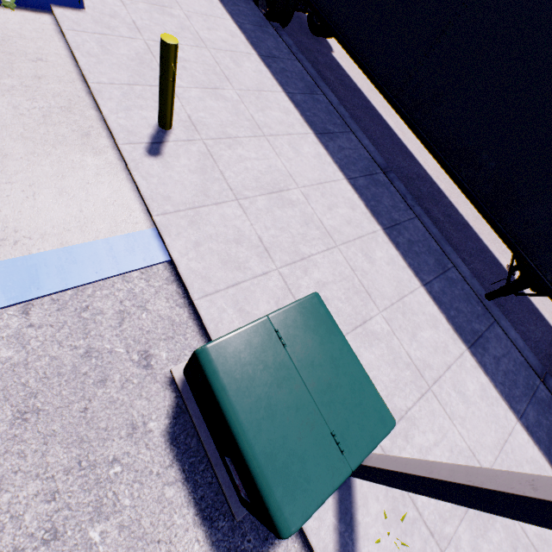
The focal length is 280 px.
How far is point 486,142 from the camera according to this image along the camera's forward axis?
4.57 meters

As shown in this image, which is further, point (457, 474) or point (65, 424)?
point (65, 424)

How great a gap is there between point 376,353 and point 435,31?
5411 millimetres

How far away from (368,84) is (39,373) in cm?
1064

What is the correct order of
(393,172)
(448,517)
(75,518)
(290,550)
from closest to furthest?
(75,518) → (290,550) → (448,517) → (393,172)

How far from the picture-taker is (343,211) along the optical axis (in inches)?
198

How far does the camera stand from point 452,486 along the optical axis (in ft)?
6.15

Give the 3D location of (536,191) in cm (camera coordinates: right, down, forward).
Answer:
(404, -131, 429)

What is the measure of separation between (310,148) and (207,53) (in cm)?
289

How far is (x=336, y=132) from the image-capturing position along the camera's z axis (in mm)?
6176

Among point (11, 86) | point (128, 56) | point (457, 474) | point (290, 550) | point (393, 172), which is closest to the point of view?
point (457, 474)

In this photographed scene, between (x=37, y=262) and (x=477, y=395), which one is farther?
(x=477, y=395)

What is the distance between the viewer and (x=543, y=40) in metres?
3.76

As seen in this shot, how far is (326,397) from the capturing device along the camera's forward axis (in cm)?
227

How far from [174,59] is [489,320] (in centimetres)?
665

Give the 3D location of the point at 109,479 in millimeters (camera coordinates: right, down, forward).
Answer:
(-1452, 1784, 2414)

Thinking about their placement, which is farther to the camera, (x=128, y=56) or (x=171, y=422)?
(x=128, y=56)

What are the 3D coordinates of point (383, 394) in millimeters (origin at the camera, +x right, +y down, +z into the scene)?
(1422, 1570, 3654)

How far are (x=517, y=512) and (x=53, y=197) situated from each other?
4.91 meters

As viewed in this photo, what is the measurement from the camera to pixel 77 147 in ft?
12.1

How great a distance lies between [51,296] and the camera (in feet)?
9.37

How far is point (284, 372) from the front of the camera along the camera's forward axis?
2229mm

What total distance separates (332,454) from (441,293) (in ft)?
13.3
